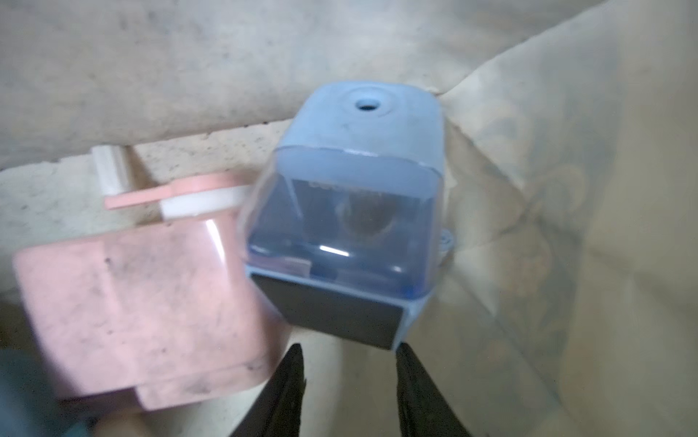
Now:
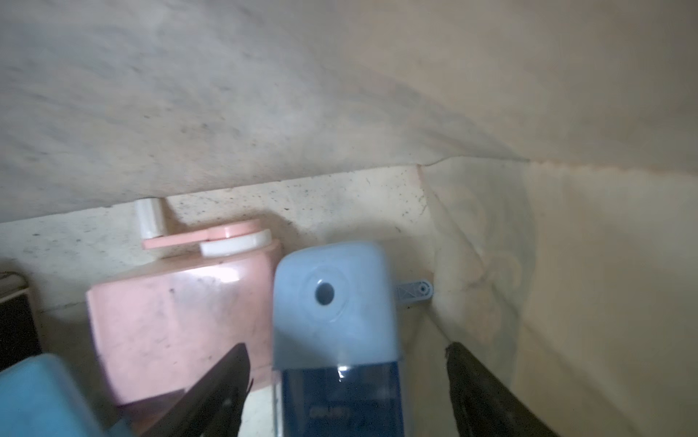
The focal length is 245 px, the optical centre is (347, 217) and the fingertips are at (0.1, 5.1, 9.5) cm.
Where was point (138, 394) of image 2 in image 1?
[81, 389]
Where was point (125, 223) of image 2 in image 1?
[81, 184]
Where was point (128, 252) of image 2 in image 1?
[90, 220]
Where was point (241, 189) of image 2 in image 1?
[220, 136]
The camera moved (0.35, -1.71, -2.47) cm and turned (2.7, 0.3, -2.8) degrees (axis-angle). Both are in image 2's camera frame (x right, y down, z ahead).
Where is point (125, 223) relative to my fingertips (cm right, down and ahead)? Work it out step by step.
In image 1: (81, 184)
Lens distortion: small
With the camera's turn undone = (81, 184) rotated by (-2.7, -0.3, 2.8) degrees = (82, 183)
Shift in x = 82 − 125 = -43 px
Pixels from centre = 82 − 347 = -265 px
Depth = (focal length × move right − pixels from centre × move ahead) ÷ shift = (245 × 0.35 − (-265) × (-2.47)) ÷ (-43) = (85.75 − 654.55) ÷ (-43) = -568.8 ÷ (-43) = 13.2 cm
Right of the camera = (x − centre x) × depth ÷ focal length = (125 − 347) × 13.2 ÷ 245 = -12.0 cm
Down from the camera = (y − centre y) × depth ÷ focal length = (223 − 217) × 13.2 ÷ 245 = 0.3 cm
From the fingertips = (right, down, depth) − fingertips = (-12.0, 0.3, 13.2) − (0.1, 5.1, 9.5) = (-12.1, -4.8, 3.7) cm
If I closed now, would that point be between the fingertips? no
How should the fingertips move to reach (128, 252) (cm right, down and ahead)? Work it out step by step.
In image 1: (90, 220)
Lens distortion: small
With the camera's turn undone = (90, 220) rotated by (-2.7, -0.3, 2.8) degrees = (87, 219)
Shift in x = 87 − 128 = -41 px
Pixels from centre = 87 − 347 = -260 px
Depth = (focal length × move right − pixels from centre × move ahead) ÷ shift = (245 × 0.35 − (-260) × (-2.47)) ÷ (-41) = (85.75 − 642.2) ÷ (-41) = -556.45 ÷ (-41) = 13.6 cm
Right of the camera = (x − centre x) × depth ÷ focal length = (128 − 347) × 13.6 ÷ 245 = -12.2 cm
Down from the camera = (y − centre y) × depth ÷ focal length = (252 − 217) × 13.6 ÷ 245 = 1.9 cm
From the fingertips = (right, down, depth) − fingertips = (-12.2, 1.9, 13.6) − (0.1, 5.1, 9.5) = (-12.3, -3.2, 4.1) cm
If I closed now, would that point be between the fingertips? no
